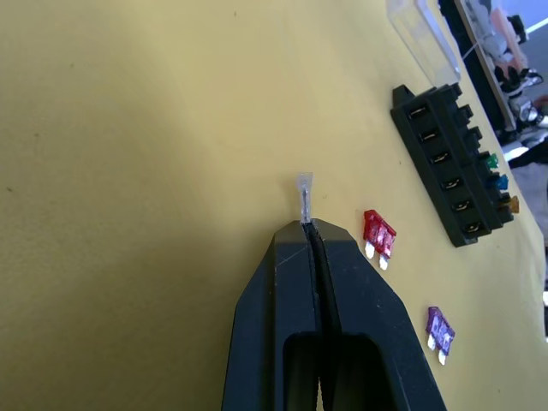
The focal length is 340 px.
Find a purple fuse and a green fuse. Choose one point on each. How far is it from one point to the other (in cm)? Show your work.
Purple fuse: pixel (440, 331), depth ≈ 15.4 cm
Green fuse: pixel (490, 162), depth ≈ 20.8 cm
Offset across the image ≈ 10.4 cm
Depth offset = 20.8 - 15.4 = 5.4 cm
Total distance = √(offset across the image² + depth offset²) = √(10.4² + 5.4²) = 11.7 cm
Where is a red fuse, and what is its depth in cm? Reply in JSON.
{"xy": [379, 235], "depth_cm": 13.9}
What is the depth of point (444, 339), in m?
0.156
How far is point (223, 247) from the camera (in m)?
0.086
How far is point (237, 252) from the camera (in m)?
0.089
